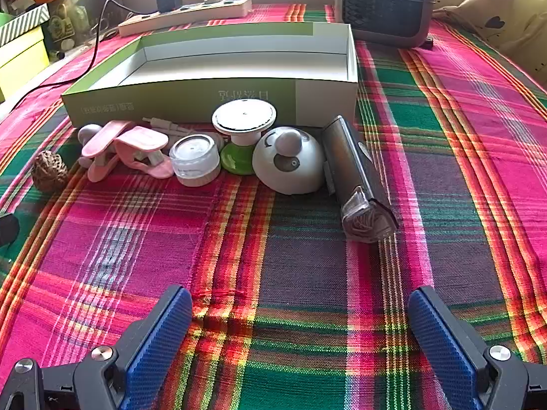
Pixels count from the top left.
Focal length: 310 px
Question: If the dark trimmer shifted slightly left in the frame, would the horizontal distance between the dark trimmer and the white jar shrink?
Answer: Yes

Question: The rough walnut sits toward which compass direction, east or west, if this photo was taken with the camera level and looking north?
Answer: West

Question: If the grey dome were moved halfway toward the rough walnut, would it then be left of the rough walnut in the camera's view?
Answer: No

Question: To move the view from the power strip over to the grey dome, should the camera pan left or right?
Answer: Right

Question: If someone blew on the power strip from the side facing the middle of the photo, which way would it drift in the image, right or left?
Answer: Left

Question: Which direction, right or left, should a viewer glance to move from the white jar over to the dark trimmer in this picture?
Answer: Right

